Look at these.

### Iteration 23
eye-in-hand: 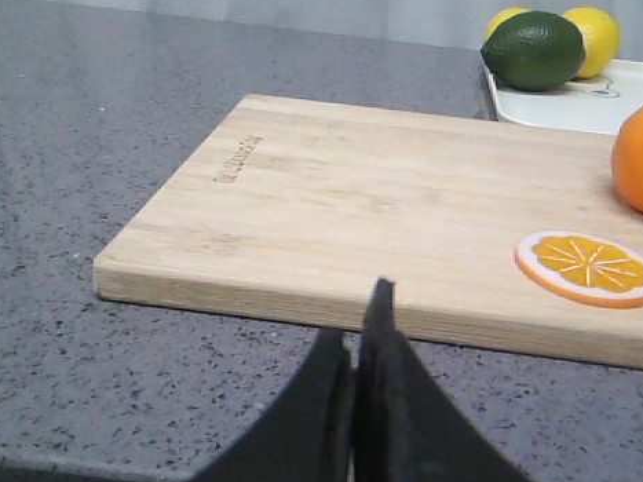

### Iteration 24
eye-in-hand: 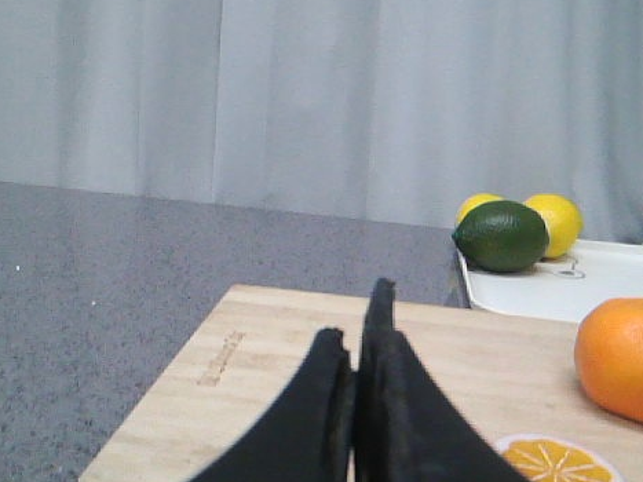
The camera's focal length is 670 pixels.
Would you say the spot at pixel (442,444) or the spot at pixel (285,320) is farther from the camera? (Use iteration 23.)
the spot at pixel (285,320)
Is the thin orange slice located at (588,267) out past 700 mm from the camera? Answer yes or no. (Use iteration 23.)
no
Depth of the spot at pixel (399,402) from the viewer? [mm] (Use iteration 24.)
91 mm
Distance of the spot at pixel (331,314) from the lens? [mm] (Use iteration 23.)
256 mm
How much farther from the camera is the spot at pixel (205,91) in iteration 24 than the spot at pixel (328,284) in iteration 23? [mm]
531 mm
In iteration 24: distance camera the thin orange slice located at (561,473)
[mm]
287 mm
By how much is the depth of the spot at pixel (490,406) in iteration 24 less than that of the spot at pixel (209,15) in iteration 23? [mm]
419 mm
